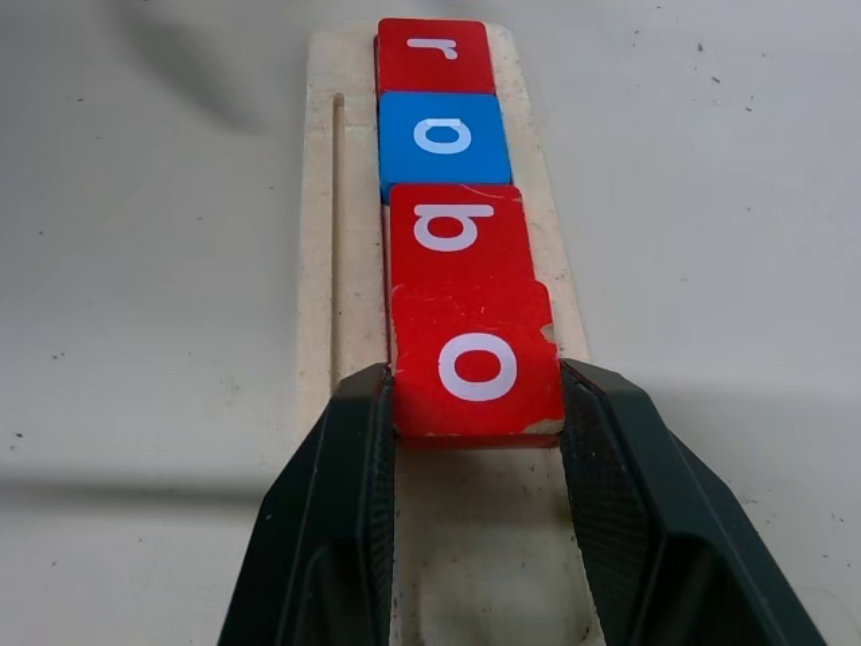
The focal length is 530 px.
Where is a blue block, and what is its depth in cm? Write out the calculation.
Pixel: (440, 137)
Endpoints: (380, 148), (502, 129)
Size in pixels = √((502 - 380)² + (148 - 129)²) = 123 px
Physical size ≈ 3.0 cm
Distance = focal length · physical size / size in pixels = 530 · 3.0 / 123 = 12.9 cm
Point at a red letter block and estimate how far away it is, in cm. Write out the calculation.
Pixel: (423, 54)
Endpoints: (378, 56), (490, 56)
Size in pixels = 490 - 378 = 112 px
Physical size ≈ 3.0 cm
Distance = focal length · physical size / size in pixels = 530 · 3.0 / 112 = 14.2 cm
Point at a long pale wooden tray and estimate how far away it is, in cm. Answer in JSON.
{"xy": [489, 565], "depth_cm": 9.3}
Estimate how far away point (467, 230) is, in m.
0.109
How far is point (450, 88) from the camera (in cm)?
13.5
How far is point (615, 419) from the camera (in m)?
0.073
